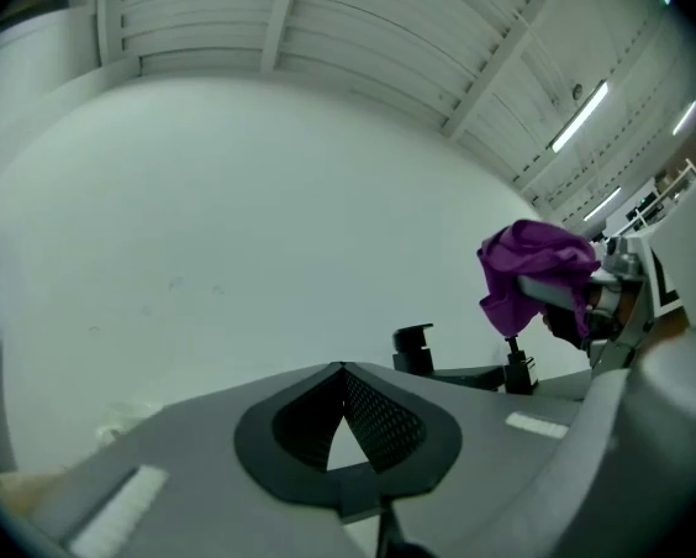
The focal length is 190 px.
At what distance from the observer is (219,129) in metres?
0.399

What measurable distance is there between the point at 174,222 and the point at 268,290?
22.2 cm

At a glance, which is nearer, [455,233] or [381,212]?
[381,212]

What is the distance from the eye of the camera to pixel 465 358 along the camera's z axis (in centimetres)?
35.2

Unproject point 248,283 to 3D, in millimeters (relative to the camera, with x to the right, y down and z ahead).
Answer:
(-151, 7, 262)

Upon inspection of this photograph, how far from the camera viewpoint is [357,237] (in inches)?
15.01

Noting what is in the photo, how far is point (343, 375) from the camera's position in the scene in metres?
0.102

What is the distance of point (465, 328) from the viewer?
1.273 feet

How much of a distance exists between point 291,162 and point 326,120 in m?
0.431

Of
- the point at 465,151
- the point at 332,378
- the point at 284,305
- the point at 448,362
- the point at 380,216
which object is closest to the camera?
the point at 332,378

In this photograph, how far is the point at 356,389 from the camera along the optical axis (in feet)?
0.306

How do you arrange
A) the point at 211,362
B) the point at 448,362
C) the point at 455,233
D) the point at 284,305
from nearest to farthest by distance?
the point at 211,362
the point at 284,305
the point at 448,362
the point at 455,233

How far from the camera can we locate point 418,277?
39.8 cm

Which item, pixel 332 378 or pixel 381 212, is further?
pixel 381 212

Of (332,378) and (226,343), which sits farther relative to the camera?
(226,343)

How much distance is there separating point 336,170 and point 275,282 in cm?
36.8

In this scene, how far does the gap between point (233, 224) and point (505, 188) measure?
2.529 m

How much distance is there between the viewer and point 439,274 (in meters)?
0.430

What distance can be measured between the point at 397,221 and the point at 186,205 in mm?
475

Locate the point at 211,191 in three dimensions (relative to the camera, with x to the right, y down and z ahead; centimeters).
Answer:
(-27.5, -17.5, 30.3)

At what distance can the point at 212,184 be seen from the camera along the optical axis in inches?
12.25

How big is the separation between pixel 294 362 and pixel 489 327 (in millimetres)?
486

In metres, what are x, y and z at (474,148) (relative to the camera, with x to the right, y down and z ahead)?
(1.651, -1.674, 1.841)
